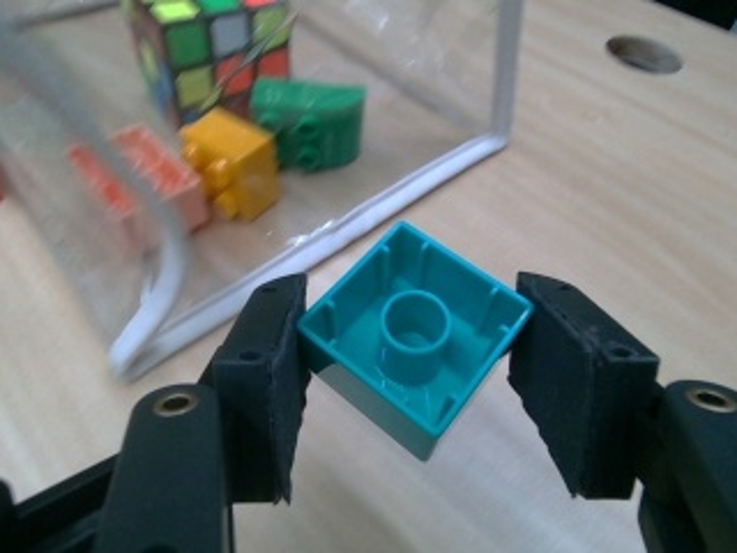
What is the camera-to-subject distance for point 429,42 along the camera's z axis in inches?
12.35

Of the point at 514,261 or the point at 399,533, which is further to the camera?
the point at 514,261

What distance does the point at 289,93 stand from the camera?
209mm

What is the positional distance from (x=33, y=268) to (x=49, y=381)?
5.0 cm

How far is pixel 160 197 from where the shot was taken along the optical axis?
4.82 inches

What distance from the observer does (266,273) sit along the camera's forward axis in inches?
7.29

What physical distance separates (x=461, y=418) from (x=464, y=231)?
8.3cm

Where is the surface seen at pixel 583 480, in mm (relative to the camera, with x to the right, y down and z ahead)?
(32, 30, 74)

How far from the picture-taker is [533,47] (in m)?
0.32

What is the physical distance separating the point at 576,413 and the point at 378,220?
144 millimetres

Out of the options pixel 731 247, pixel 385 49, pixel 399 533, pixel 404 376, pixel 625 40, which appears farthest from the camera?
pixel 625 40

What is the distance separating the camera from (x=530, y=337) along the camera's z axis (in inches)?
3.51

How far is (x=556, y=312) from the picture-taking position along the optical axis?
81 mm

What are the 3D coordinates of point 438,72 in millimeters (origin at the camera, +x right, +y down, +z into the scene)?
(41, -119, 293)

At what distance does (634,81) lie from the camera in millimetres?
304

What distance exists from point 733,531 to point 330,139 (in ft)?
0.65
